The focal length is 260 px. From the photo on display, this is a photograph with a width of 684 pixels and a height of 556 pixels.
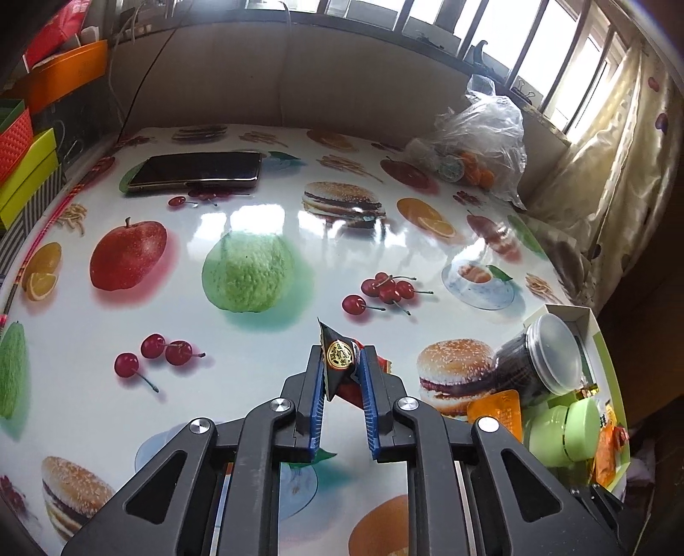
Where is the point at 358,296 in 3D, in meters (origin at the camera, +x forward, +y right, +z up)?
(0.205, 0.014, -0.007)

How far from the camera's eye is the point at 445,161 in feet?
1.24

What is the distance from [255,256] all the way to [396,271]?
0.12 meters

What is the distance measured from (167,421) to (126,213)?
0.21 meters

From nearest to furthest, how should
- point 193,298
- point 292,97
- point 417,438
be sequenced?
point 417,438
point 193,298
point 292,97

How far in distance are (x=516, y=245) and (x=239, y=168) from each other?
39.6 cm

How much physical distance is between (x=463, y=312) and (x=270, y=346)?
0.17 metres

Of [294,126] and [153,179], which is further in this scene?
[294,126]

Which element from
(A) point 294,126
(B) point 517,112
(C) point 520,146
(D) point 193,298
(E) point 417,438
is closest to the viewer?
(E) point 417,438

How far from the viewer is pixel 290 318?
180mm

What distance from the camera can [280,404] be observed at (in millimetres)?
77

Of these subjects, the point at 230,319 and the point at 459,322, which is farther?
the point at 459,322

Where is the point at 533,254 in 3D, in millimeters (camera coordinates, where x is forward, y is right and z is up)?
(338, 313, 53)

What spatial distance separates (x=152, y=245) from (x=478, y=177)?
490 mm

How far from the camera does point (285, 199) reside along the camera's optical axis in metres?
0.26

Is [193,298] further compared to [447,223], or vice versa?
[447,223]

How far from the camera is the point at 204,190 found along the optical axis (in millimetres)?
238

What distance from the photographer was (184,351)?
0.475 feet

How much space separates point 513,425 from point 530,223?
0.62 meters

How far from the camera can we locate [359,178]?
31.9cm

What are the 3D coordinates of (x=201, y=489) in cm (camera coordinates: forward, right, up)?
(4.4, -3.4, -5.0)

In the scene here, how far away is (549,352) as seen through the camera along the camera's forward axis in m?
0.14

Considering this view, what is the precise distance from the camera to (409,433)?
0.224ft
